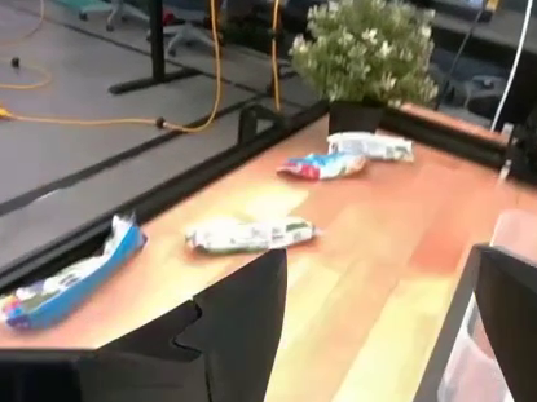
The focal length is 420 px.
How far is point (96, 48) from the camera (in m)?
3.49
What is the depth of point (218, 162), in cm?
51.5
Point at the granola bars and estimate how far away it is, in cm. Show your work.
Location: (249, 233)
Endpoints: (188, 238), (316, 231)
Apparent span = √((316 - 188)² + (238 - 231)²) = 128 px
Physical span ≈ 12.5 cm
Distance from the camera = focal length · physical span / apparent span = 420 · 12.5 / 128 = 41.0 cm
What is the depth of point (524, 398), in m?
0.08
